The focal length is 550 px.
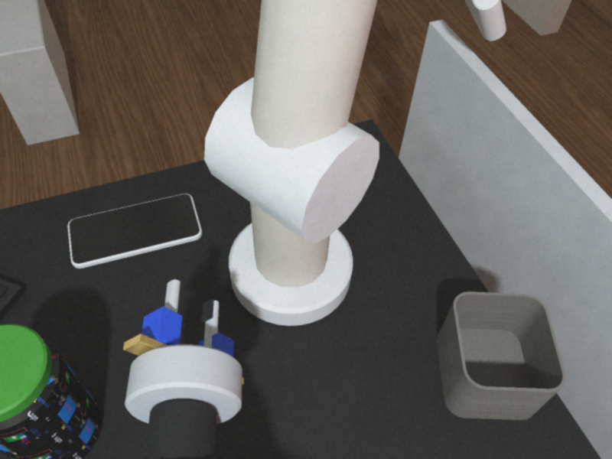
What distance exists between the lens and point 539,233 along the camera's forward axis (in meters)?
0.635

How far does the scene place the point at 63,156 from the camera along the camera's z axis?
1.646 metres

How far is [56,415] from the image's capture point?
437 mm

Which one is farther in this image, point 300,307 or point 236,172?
point 300,307

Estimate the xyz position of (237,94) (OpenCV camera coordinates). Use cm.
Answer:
(-5.9, -11.6, 46.7)

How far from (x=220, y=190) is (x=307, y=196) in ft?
1.035

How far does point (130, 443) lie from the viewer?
523 millimetres

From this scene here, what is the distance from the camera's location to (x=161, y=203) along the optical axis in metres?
0.696

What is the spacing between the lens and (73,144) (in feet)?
5.508

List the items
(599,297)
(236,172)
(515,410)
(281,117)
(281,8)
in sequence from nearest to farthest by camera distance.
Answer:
(281,8), (281,117), (236,172), (515,410), (599,297)

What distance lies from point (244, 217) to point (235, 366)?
0.347 m

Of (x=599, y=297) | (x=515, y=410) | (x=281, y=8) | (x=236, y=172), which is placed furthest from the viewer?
(x=599, y=297)

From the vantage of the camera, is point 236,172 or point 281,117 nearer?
point 281,117

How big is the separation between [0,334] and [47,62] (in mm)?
1283

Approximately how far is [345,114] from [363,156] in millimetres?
46

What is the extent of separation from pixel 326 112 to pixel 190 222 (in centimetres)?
31.4

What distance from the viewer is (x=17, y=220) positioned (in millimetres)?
682

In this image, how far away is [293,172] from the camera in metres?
0.434

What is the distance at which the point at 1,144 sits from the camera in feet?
5.479

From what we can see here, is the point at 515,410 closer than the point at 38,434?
No

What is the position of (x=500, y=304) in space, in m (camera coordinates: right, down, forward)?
(0.200, 0.077, 0.561)

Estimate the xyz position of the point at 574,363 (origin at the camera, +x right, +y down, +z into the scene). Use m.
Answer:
(0.314, 0.157, 0.639)

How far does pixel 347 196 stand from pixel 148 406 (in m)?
0.242
